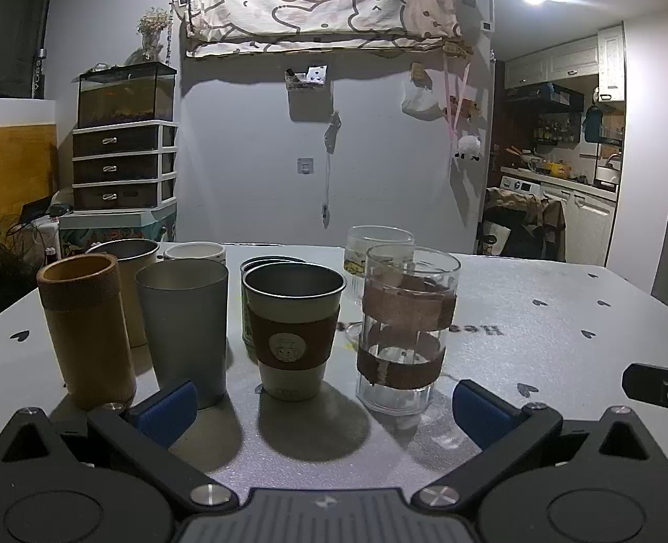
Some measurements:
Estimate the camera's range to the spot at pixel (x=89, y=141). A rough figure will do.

103 cm

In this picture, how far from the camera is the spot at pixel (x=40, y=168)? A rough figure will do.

114 cm

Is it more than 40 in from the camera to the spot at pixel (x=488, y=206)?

yes

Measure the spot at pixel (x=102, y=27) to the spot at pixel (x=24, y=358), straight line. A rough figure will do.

142 cm

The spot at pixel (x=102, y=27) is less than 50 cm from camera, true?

no

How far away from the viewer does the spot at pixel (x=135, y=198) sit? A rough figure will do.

111 cm

